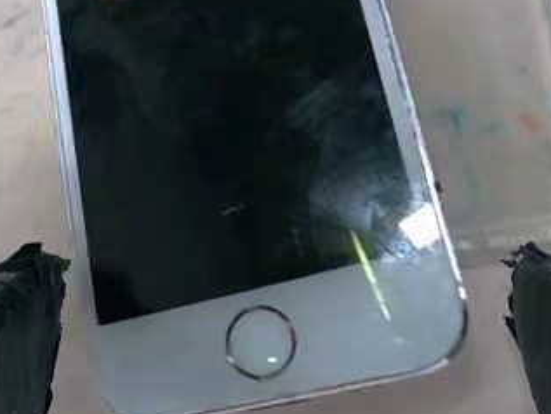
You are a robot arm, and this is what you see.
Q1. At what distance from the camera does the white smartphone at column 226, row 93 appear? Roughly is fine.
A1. Approximately 10 cm.

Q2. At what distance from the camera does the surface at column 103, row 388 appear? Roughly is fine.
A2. Approximately 10 cm.

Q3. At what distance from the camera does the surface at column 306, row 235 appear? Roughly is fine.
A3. Approximately 10 cm.

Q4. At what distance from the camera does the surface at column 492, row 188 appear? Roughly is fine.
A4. Approximately 11 cm.

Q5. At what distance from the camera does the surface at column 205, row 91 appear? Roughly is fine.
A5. Approximately 10 cm.

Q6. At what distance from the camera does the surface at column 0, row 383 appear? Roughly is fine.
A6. Approximately 7 cm.

